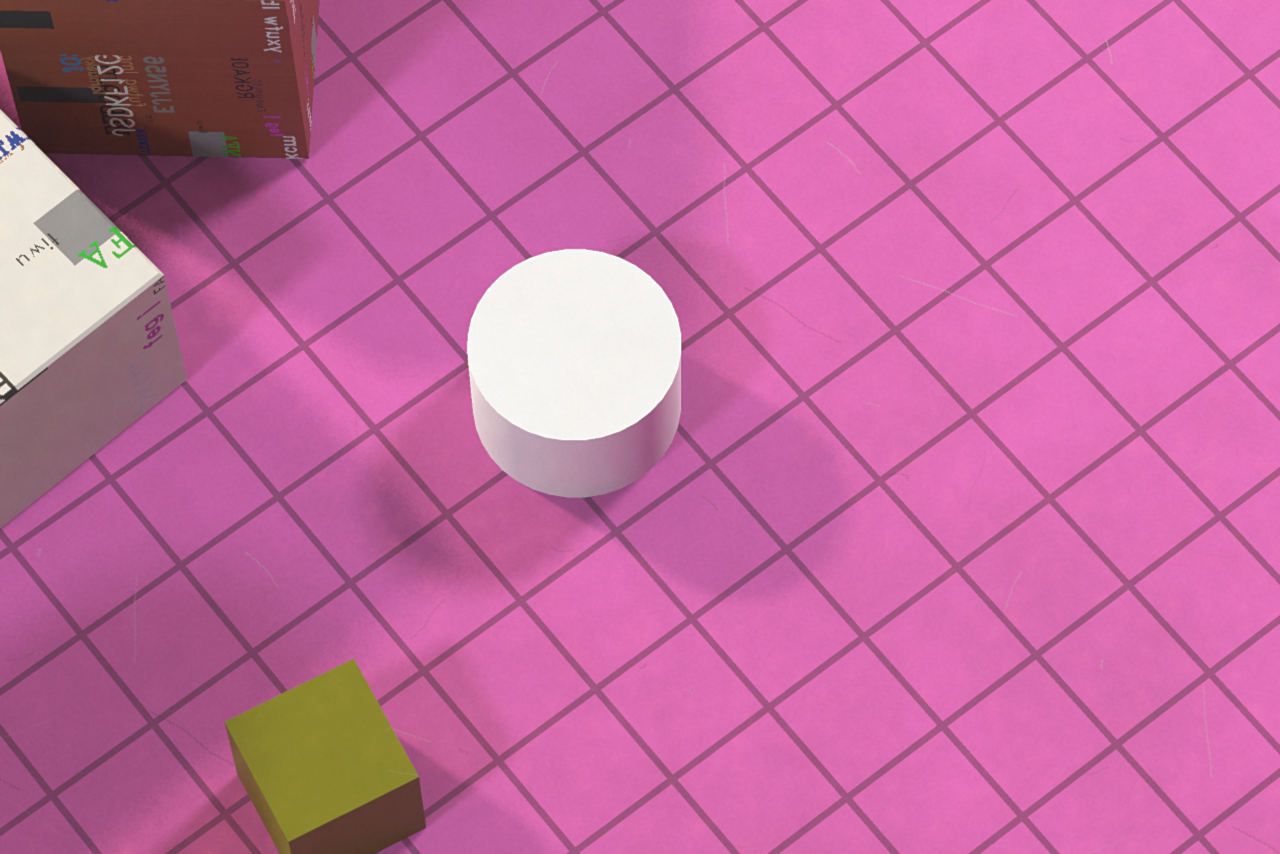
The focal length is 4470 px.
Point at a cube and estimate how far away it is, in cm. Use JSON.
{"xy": [327, 768], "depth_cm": 92.6}
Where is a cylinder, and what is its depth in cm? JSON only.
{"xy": [575, 372], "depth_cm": 96.6}
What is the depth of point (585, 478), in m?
0.977
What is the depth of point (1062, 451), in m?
0.989
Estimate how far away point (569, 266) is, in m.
0.977
